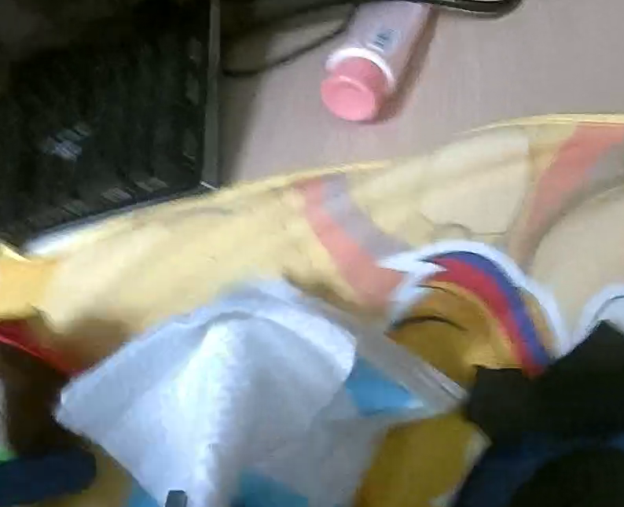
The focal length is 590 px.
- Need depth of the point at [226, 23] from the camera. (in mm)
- Approximately 372 millimetres.
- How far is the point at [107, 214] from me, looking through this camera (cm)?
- Approximately 32.5 centimetres.
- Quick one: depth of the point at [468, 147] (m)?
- Approximately 0.240 metres.
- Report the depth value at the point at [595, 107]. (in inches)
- Approximately 9.3 inches.
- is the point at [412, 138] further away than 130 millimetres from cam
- Yes.
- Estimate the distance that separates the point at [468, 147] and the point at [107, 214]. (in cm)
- Approximately 20.3 centimetres.
